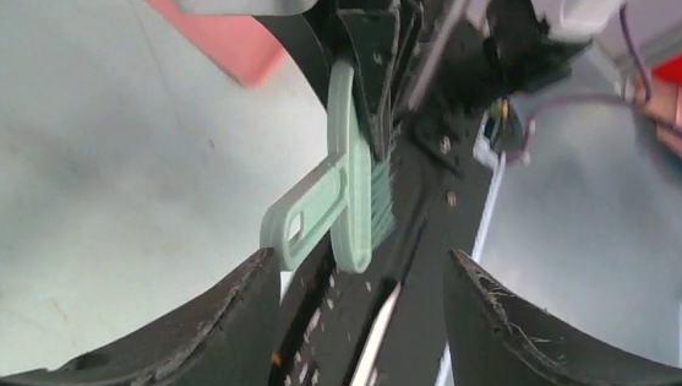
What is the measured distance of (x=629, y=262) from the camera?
2.060 feet

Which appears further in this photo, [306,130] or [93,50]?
[306,130]

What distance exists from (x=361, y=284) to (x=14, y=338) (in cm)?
23.0

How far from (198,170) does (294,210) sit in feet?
0.745

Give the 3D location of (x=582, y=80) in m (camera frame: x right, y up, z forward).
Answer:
(0.332, 0.155, 0.707)

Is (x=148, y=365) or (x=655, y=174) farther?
(x=655, y=174)

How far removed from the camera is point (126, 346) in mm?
81

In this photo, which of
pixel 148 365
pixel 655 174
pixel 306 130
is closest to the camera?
pixel 148 365

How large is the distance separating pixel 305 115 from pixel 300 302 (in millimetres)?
154

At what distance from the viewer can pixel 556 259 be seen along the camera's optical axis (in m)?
0.553

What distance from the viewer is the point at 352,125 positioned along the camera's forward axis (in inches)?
9.08

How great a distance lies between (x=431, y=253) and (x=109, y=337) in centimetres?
26.3

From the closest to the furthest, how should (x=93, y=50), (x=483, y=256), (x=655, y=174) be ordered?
(x=93, y=50)
(x=483, y=256)
(x=655, y=174)

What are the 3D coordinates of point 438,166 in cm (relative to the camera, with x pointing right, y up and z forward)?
(9.5, 2.6, 50.2)

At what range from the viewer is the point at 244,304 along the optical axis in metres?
0.104

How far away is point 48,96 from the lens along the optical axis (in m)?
0.339

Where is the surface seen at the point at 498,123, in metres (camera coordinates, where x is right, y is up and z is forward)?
(0.173, 0.076, 0.569)

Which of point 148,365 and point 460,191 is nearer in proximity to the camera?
point 148,365

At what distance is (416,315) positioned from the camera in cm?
43.1

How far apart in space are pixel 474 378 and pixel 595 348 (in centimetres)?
2.6

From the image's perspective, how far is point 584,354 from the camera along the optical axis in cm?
7.1

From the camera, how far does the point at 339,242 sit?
0.245 meters

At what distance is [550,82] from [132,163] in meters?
0.351
